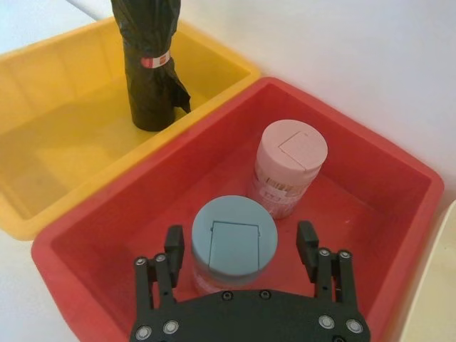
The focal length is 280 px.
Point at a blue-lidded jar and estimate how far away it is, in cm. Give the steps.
Location: (234, 246)
Edge pixels: (192, 243), (276, 231)
Span in pixels = sqrt((276 - 192)^2 + (243 - 231)^2) = 85 px
Physical span: about 4.8 cm
Distance from the camera = focal length * physical span / span in pixels = 280 * 4.8 / 85 = 15.8 cm
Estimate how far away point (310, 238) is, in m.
0.16
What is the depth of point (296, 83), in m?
0.28
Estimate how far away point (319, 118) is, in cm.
25.7
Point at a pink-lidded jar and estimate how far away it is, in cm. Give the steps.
Location: (289, 163)
Edge pixels: (257, 147), (310, 184)
Span in pixels = sqrt((310 - 257)^2 + (184 - 147)^2) = 65 px
Physical span: about 4.9 cm
Distance from the camera = focal length * physical span / span in pixels = 280 * 4.9 / 65 = 21.1 cm
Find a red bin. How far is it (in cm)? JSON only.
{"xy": [86, 242], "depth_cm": 18.3}
